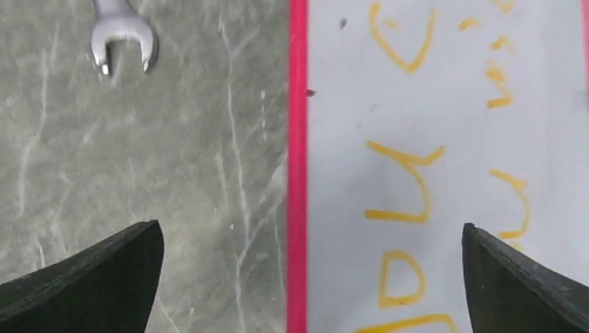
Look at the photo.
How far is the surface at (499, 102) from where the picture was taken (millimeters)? Around 280 mm.
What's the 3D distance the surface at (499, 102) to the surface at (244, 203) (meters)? Around 0.179 m.
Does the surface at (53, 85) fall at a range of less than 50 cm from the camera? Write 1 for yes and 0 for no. 1
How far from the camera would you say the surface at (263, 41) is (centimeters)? Around 37.0 cm.
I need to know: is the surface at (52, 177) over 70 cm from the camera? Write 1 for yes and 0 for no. 0
